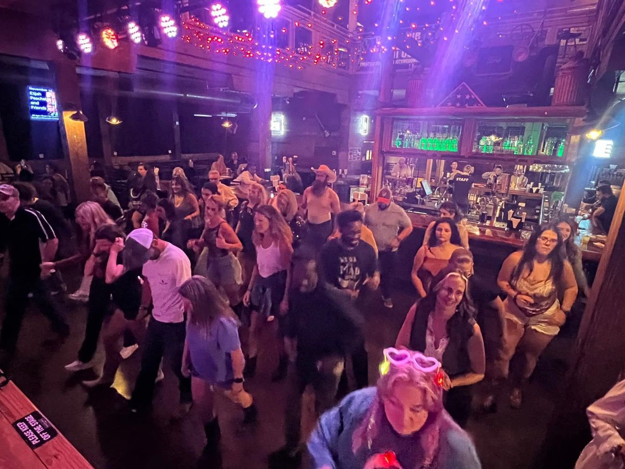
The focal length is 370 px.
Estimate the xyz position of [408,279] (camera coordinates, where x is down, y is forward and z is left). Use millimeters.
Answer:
(562, 4688, -1214)

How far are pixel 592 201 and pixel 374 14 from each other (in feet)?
14.5

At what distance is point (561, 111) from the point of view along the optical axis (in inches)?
165

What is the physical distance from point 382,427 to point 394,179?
4600 millimetres

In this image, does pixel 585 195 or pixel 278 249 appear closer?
pixel 278 249

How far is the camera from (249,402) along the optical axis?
9.09 ft

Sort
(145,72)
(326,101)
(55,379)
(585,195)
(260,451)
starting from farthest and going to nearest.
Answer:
(326,101) → (145,72) → (585,195) → (55,379) → (260,451)

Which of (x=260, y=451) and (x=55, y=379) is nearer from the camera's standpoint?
(x=260, y=451)

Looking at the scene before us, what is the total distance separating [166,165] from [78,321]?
19.1ft

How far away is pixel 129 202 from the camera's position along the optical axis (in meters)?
4.79

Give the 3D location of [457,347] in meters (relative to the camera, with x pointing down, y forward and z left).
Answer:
(0.72, 2.36, -0.92)

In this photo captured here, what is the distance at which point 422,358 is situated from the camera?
5.55ft

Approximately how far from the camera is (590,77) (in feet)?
13.5

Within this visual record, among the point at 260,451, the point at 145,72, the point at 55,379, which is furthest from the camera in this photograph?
the point at 145,72

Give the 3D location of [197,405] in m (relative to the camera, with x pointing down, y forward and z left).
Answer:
(1.22, 2.64, 0.82)

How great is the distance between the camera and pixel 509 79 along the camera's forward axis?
5.10m

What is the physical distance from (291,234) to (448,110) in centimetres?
308

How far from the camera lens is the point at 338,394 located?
2.93 m

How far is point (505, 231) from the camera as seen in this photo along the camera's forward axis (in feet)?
13.9

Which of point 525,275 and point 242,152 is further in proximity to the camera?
point 242,152

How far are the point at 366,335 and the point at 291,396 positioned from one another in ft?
3.90

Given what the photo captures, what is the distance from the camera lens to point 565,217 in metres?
2.93

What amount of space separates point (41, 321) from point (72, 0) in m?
3.57
